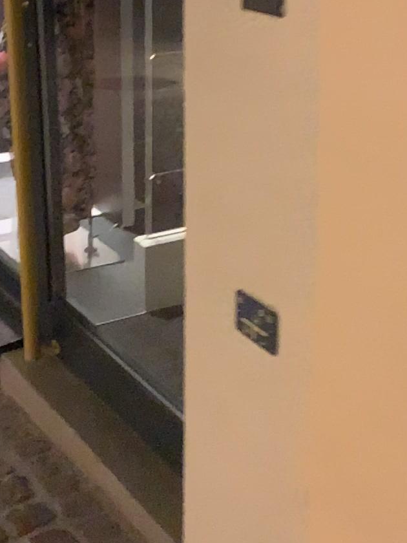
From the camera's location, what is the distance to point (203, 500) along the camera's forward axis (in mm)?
1829

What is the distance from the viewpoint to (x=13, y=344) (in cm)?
287

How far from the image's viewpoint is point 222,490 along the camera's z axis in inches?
69.9

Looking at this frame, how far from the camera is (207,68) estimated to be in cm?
151

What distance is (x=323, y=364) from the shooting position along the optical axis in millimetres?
1416

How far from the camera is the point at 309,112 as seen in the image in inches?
52.0

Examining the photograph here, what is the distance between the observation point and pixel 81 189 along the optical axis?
8.90ft

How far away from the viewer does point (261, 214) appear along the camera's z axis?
4.92 ft

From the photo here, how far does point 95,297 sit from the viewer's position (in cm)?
315
